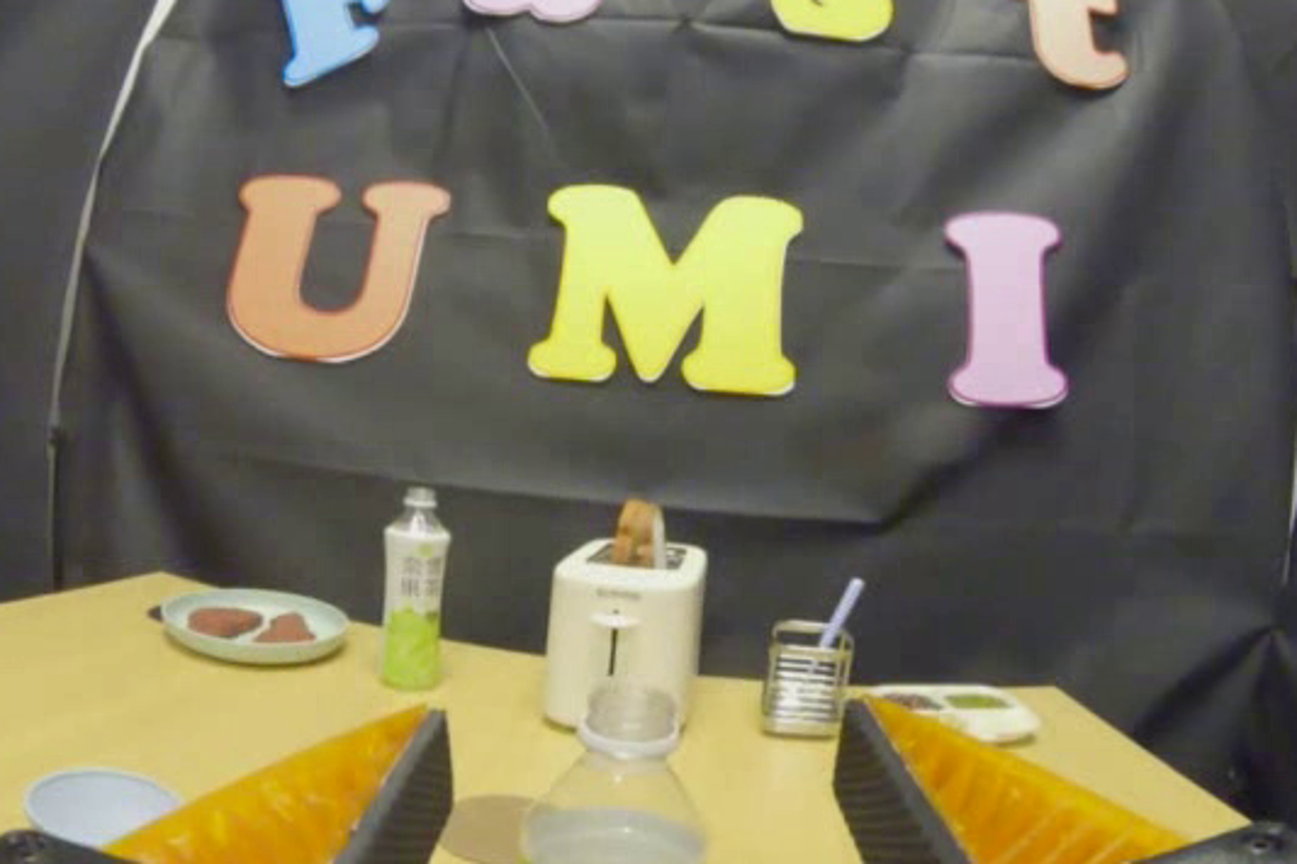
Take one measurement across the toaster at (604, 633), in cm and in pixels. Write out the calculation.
True span ~ 12.5 cm
Endpoints: (546, 630), (699, 640)
Span in the image = sqrt((699 - 546)**2 + (640 - 630)**2) = 153 px
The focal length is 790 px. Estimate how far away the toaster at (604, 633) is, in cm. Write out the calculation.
Distance = focal length * true span / span in the image = 790 * 12.5 / 153 = 64.5 cm
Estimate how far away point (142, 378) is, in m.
0.932
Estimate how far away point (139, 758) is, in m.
0.377
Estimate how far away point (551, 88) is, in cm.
98.0
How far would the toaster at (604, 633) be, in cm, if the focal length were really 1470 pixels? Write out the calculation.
Distance = focal length * true span / span in the image = 1470 * 12.5 / 153 = 120.1 cm
